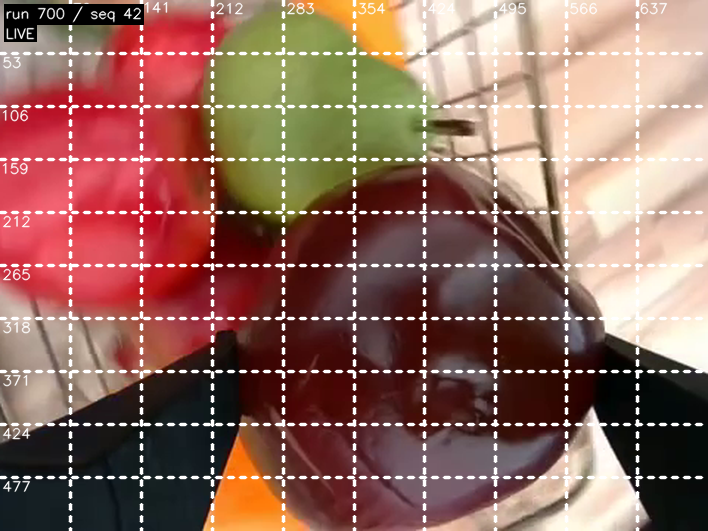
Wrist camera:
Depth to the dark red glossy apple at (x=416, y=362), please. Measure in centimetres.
8.0 cm
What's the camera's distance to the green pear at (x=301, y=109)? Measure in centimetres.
16.1 cm
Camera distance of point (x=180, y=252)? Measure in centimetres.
16.8 cm
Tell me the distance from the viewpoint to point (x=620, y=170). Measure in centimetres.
36.5 cm
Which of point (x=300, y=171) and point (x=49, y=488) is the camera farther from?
point (x=300, y=171)
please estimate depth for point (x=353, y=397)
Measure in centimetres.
8.2 cm
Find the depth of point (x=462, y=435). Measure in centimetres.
8.1 cm
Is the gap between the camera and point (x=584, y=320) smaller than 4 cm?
no
